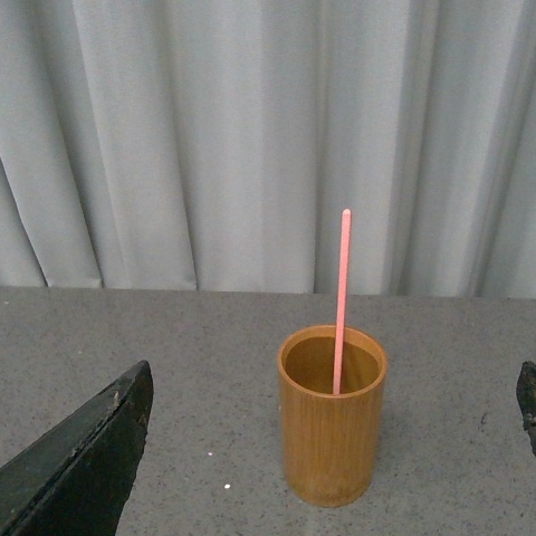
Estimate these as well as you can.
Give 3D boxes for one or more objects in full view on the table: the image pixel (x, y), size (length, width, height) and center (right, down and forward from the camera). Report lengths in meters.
brown cup: [329, 441], [0.080, 0.080, 0.127], [0.049, 0.125, 0.363] m

